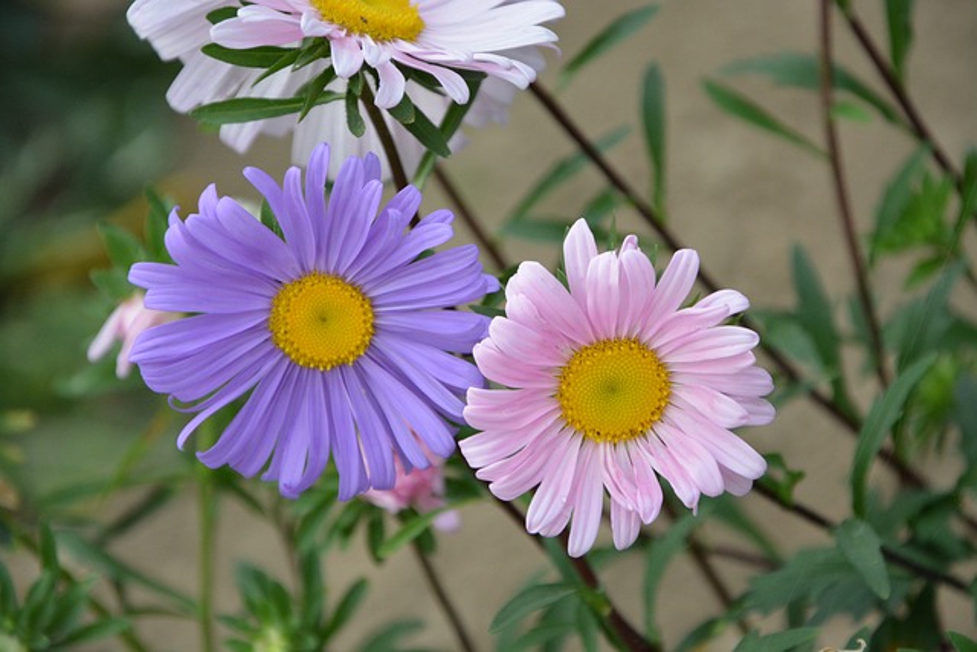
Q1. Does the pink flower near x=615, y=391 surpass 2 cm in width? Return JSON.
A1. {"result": true}

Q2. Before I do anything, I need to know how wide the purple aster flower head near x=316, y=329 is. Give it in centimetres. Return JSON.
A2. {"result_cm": 6.3}

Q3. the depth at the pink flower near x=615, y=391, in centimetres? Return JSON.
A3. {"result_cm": 34.2}

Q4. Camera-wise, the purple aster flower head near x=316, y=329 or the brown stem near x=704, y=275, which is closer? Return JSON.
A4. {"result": "purple aster flower head"}

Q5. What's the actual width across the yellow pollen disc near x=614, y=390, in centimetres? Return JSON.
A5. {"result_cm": 1.9}

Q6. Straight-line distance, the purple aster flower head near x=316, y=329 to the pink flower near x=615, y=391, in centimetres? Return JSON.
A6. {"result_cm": 5.3}

